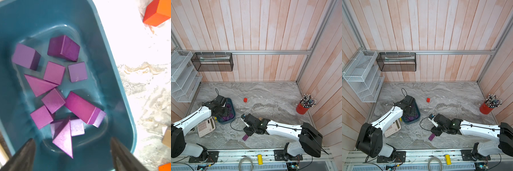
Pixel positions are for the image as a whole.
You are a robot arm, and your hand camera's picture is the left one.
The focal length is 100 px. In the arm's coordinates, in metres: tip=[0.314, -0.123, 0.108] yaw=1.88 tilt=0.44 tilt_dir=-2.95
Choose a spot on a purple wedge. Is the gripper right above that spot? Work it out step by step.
Purple wedge: pixel (64, 140)
Spot straight below the gripper: (71, 121)
Offset right in the picture ≈ -0.011 m
Offset up in the picture ≈ -0.025 m
Picture right, in the arm's axes = (cos(yaw), sin(yaw)) = (cos(1.88), sin(1.88)) = (-0.304, 0.953)
Picture up, in the arm's axes = (-sin(yaw), cos(yaw)) = (-0.953, -0.304)
Move = offset right × picture right + offset up × picture up = -0.011 × (-0.304, 0.953) + (-0.025) × (-0.953, -0.304) = (0.027, -0.003) m
Target = tip + move = (0.314, -0.123) + (0.027, -0.003) = (0.341, -0.126) m
Length of the move = √(0.027² + (-0.003)²) = 0.027 m
Lined up (within 0.02 m)? 0.027 ≥ 0.02, so no
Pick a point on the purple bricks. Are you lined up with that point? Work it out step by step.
Purple bricks: pixel (54, 72)
Spot straight below the gripper: (71, 121)
Offset right in the picture ≈ -0.026 m
Offset up in the picture ≈ 0.071 m
Picture right, in the arm's axes = (cos(yaw), sin(yaw)) = (cos(1.88), sin(1.88)) = (-0.304, 0.953)
Picture up, in the arm's axes = (-sin(yaw), cos(yaw)) = (-0.953, -0.304)
Move = offset right × picture right + offset up × picture up = -0.026 × (-0.304, 0.953) + 0.071 × (-0.953, -0.304) = (-0.060, -0.046) m
Target = tip + move = (0.314, -0.123) + (-0.060, -0.046) = (0.254, -0.169) m
Length of the move = √((-0.060)² + (-0.046)²) = 0.076 m
Lined up (within 0.02 m)? 0.076 ≥ 0.02, so no
